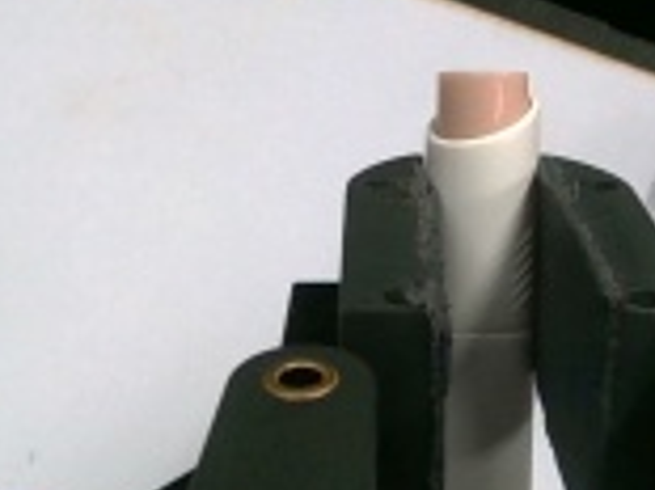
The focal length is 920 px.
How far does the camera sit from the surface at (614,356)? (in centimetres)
7.5 centimeters.

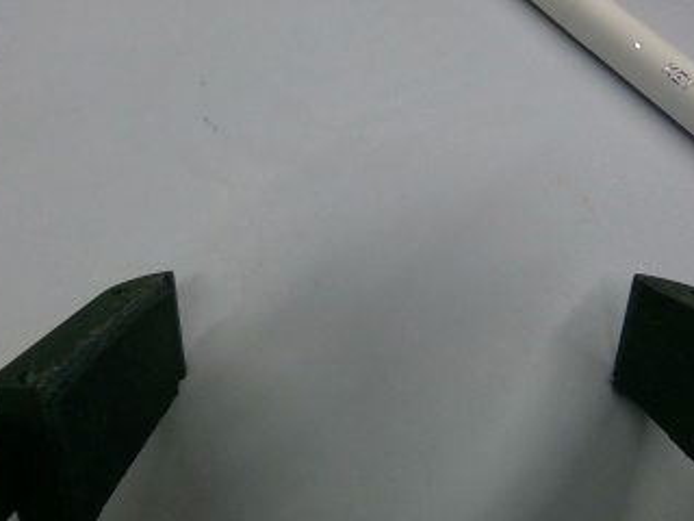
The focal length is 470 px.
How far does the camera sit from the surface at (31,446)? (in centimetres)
5.6 centimeters.

